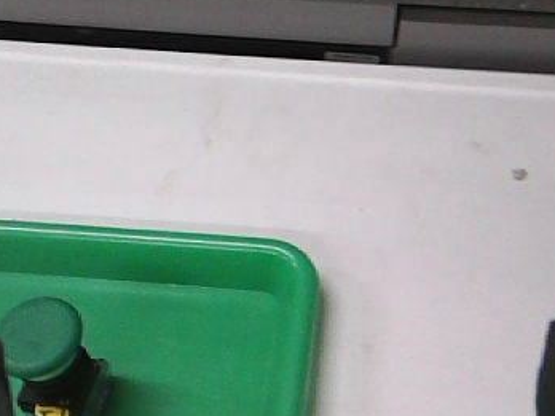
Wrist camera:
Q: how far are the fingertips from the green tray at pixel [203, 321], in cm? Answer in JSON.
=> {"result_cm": 31.2}
